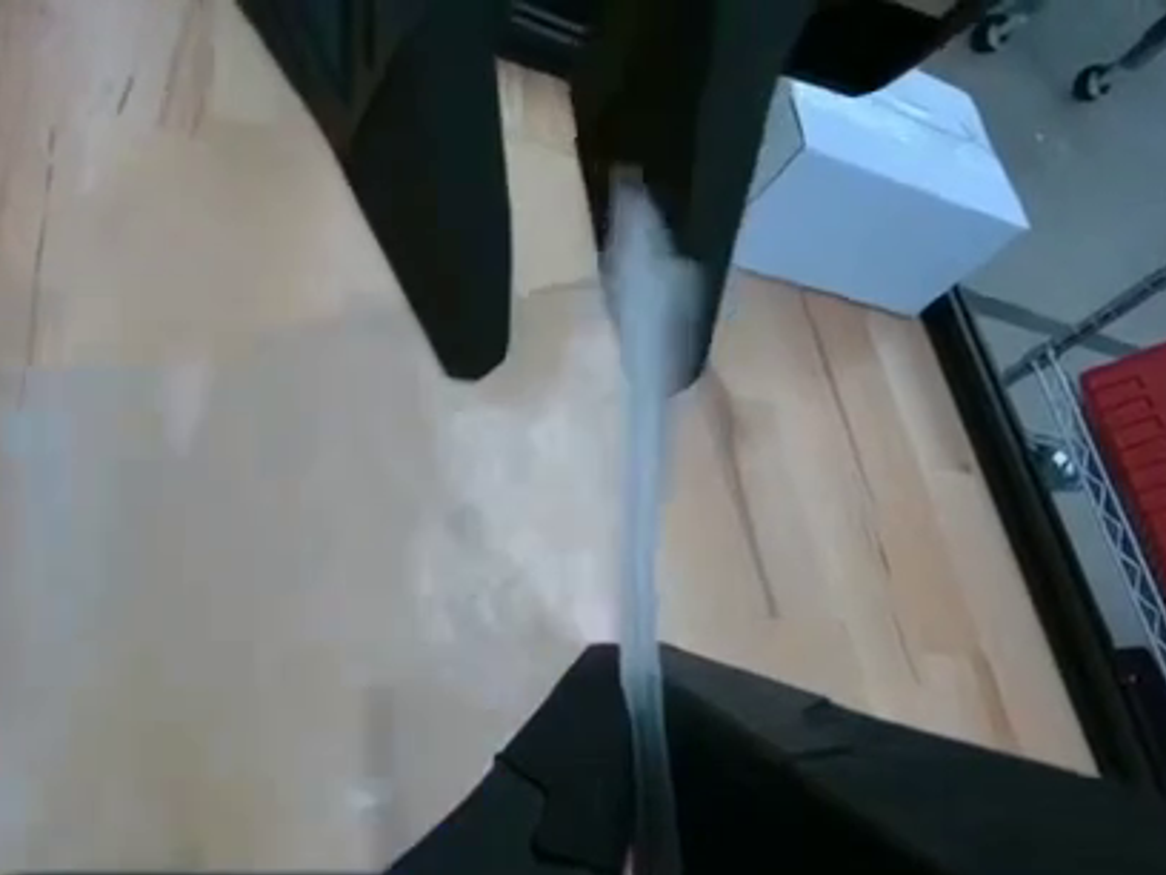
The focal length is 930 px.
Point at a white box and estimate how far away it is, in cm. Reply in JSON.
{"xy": [881, 210], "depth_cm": 45.5}
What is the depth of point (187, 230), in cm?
33.1
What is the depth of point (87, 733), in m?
0.243
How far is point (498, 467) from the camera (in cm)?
34.8
